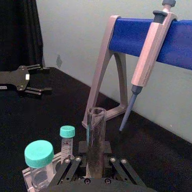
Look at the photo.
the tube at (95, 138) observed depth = 13.7 cm
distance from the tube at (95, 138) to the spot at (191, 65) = 18.7 cm
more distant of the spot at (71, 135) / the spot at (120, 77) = the spot at (120, 77)
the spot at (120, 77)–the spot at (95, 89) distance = 9.5 cm
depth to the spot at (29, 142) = 35.6 cm
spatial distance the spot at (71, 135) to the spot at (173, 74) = 29.2 cm
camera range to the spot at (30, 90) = 34.9 cm
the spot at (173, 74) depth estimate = 38.4 cm
